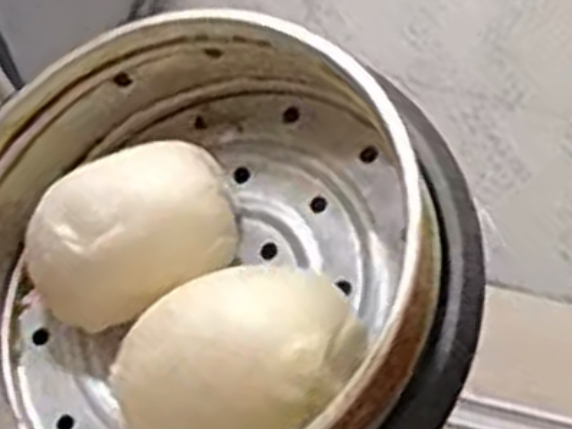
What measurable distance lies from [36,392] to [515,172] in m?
1.120

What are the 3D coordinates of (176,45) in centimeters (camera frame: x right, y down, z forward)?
(-5.3, -8.4, 55.2)

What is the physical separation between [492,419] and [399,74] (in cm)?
53.9

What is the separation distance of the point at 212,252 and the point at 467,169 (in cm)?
108.1

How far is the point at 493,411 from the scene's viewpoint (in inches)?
58.65

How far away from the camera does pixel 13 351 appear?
1.865ft

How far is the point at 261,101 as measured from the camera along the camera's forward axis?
1.943ft

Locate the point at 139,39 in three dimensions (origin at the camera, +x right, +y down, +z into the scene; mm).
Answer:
(-71, -86, 551)

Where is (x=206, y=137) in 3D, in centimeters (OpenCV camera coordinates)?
(-4.1, -4.2, 59.9)

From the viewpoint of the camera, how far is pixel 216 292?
497 mm

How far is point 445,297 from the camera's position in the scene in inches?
19.60

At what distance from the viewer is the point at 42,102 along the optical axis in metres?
0.563

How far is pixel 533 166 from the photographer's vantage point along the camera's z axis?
5.156 feet

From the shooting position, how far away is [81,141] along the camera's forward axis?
0.586 meters

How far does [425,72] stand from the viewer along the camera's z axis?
1.653 m
